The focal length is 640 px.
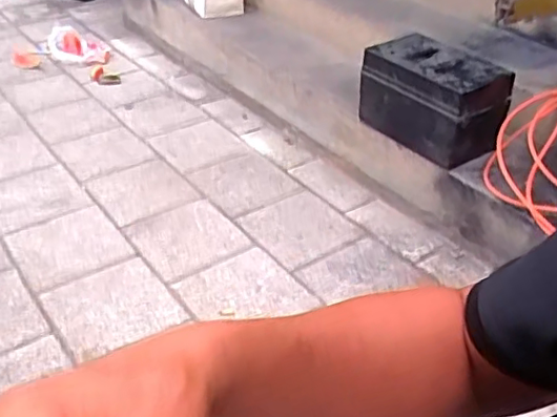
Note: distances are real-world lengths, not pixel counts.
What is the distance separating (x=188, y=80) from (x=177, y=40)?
20.3 centimetres

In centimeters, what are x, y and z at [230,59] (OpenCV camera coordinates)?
(-16.5, -51.4, 220.0)

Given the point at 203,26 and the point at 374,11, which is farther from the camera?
the point at 203,26

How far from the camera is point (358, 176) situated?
69.78 inches

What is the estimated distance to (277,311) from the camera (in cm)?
142.9

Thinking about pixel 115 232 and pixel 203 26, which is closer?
pixel 115 232

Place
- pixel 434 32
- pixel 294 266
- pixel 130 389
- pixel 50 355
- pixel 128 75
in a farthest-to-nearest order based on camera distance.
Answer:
pixel 128 75 > pixel 434 32 > pixel 294 266 > pixel 50 355 > pixel 130 389

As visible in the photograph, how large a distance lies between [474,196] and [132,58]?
1527mm

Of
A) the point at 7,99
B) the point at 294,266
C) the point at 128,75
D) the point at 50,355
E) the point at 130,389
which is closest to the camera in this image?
the point at 130,389

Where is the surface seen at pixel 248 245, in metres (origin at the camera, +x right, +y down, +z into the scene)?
(-0.072, 0.089, 1.545)

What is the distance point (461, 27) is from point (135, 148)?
100.4cm

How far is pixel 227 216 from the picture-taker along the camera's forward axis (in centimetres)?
163.6

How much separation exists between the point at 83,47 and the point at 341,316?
7.356ft

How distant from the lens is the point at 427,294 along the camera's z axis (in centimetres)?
43.3

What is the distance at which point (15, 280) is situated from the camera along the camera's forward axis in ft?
4.523

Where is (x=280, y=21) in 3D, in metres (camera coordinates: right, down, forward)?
(0.005, -0.611, 2.087)

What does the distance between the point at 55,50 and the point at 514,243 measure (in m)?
1.807

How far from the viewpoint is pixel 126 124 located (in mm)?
2032

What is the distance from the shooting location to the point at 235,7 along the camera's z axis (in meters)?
2.274

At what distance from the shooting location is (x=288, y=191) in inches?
68.33

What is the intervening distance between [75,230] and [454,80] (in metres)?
0.954

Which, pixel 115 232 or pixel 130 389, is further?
pixel 115 232

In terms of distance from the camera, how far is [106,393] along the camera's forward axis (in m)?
0.263
